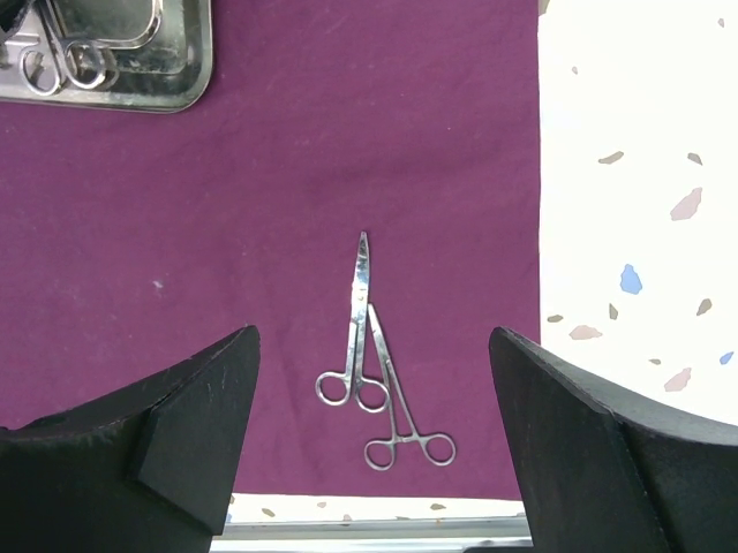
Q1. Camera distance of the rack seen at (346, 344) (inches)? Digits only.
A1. No rack visible

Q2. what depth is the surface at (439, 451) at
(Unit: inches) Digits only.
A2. 13.6

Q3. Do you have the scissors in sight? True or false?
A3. True

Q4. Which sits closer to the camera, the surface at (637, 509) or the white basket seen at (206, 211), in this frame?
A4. Not visible

